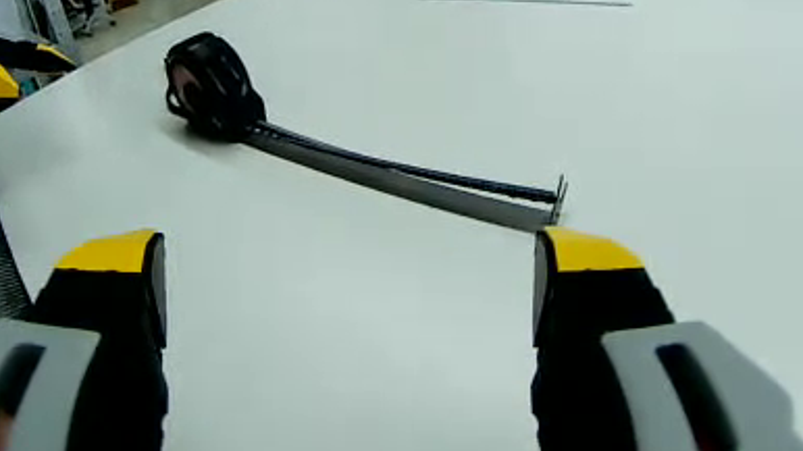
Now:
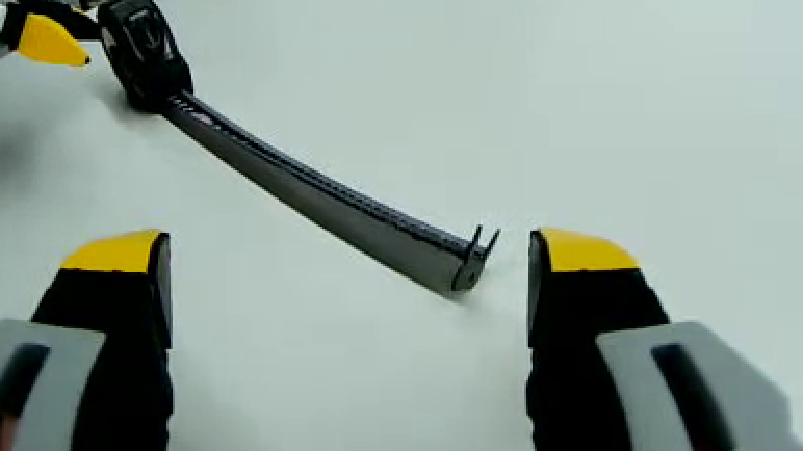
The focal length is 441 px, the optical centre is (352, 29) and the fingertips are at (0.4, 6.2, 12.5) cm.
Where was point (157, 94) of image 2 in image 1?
[233, 124]
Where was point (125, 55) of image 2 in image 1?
[202, 91]
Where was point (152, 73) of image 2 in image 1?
[230, 106]
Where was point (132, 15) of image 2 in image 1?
[214, 56]
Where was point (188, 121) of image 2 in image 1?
[278, 147]
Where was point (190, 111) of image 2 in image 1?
[275, 138]
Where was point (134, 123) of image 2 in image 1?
[208, 151]
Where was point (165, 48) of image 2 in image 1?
[242, 85]
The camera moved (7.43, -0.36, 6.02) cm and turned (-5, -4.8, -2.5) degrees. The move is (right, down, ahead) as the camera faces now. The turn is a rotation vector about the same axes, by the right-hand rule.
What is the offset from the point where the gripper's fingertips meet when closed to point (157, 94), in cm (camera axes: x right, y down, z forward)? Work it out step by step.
In image 1: (233, 124)
Lens distortion: too large to triangulate
Estimated depth ≈ 29.9 cm
Right of the camera ≈ -14.3 cm
Down from the camera ≈ 4.8 cm
Offset = (right, down, depth) - fingertips = (-14.3, 4.8, 29.9) - (0.4, 6.2, 12.5) = (-14.7, -1.4, 17.4) cm
Between the fingers? no
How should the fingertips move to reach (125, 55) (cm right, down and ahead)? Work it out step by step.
In image 1: (202, 91)
Lens distortion: too large to triangulate
Estimated depth ≈ 29.4 cm
Right of the camera ≈ -16.7 cm
Down from the camera ≈ 1.9 cm
Offset = (right, down, depth) - fingertips = (-16.7, 1.9, 29.4) - (0.4, 6.2, 12.5) = (-17.1, -4.3, 16.9) cm
Between the fingers? no
